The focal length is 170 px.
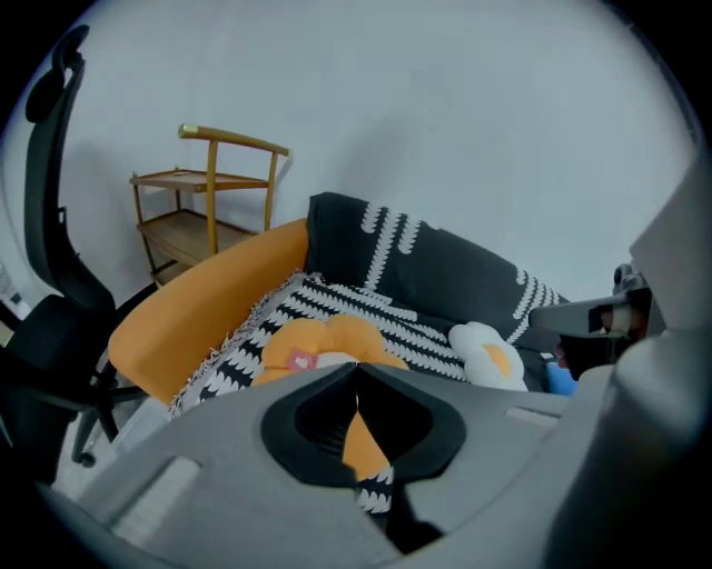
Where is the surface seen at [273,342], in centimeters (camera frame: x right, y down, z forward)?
(-14.9, 10.7, 27.2)

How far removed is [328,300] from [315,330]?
16.2cm

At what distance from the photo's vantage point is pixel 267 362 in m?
0.248

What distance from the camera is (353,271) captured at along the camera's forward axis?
1.768ft

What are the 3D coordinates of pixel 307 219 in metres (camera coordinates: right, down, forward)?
(-0.153, -0.197, 0.494)

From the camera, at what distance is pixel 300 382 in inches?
3.00

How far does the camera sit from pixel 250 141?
0.293 m

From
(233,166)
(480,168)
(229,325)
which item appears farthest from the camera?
(233,166)

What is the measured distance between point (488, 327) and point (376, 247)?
49.2 cm

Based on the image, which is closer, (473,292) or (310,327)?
(310,327)

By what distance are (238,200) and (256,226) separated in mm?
141

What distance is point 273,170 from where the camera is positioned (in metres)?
0.423

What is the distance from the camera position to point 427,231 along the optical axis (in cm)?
46.9

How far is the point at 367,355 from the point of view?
0.315 m

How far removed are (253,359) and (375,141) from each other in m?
0.646

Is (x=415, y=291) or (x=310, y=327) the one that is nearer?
(x=310, y=327)

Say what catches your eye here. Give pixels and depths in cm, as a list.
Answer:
- orange flower pillow (322, 343): 30.1 cm
- white egg-like flower pillow (486, 358): 35.3 cm
- wooden cart (208, 200): 27.2 cm

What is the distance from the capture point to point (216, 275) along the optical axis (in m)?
0.250
